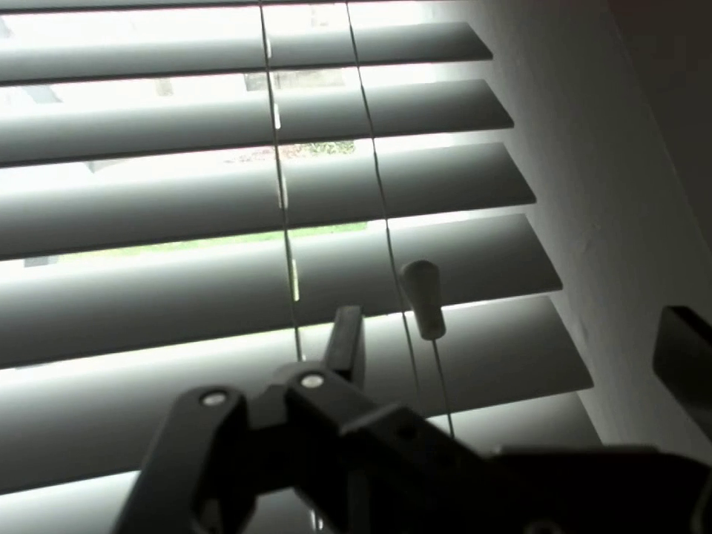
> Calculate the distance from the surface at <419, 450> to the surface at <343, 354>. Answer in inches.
Around 2 inches
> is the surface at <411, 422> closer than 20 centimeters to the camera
Yes
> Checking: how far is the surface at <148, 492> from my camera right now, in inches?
Around 3 inches
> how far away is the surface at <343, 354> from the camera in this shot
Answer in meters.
Around 0.13 meters
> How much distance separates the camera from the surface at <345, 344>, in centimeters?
Around 13 centimeters
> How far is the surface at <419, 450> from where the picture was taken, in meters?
Around 0.09 meters
